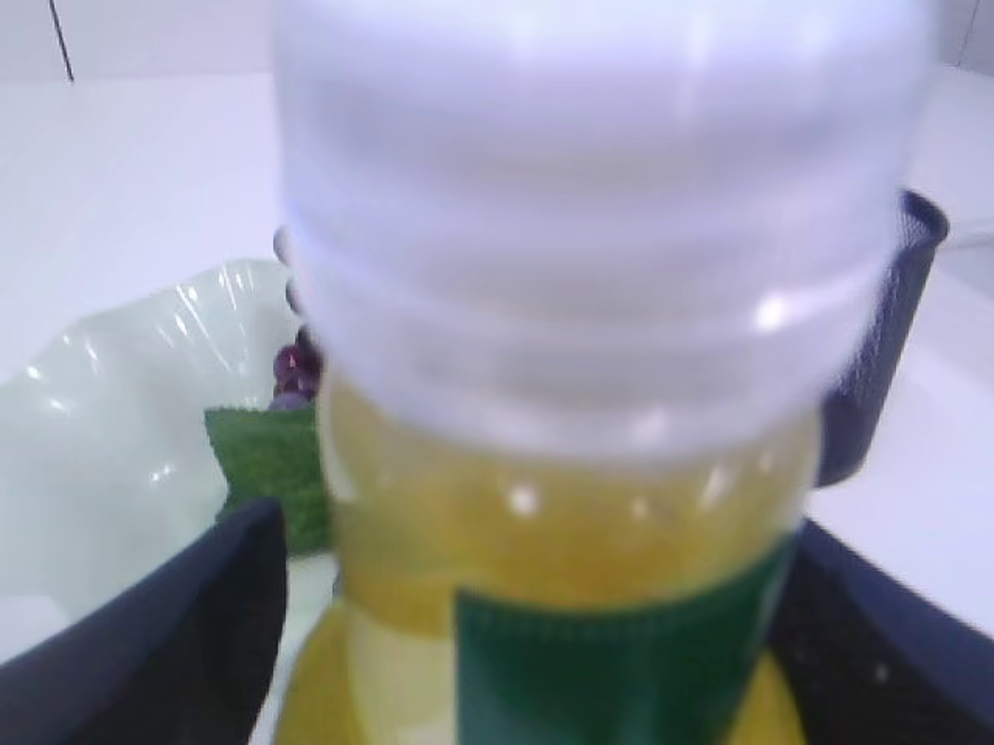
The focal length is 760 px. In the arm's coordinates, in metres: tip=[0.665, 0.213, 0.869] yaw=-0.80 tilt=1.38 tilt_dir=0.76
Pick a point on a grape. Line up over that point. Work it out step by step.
Grape: at (288, 399)
Going straight down, the gripper lands: below the picture
Gap right in the picture ≈ -0.073 m
Gap up in the picture ≈ 0.130 m
Picture right, in the arm's axes = (cos(yaw), sin(yaw)) = (cos(-0.80), sin(-0.80)) = (0.697, -0.717)
Picture up, in the arm's axes = (-sin(yaw), cos(yaw)) = (0.717, 0.697)
Move = gap right × picture right + gap up × picture up = -0.073 × (0.697, -0.717) + 0.130 × (0.717, 0.697) = (0.042, 0.143) m
New position = tip + move = (0.665, 0.213) + (0.042, 0.143) = (0.707, 0.356) m
Length of the move = √(0.042² + 0.143²) = 0.149 m
Lined up to begin with (within 0.02 m)? 0.149 ≥ 0.02, so no
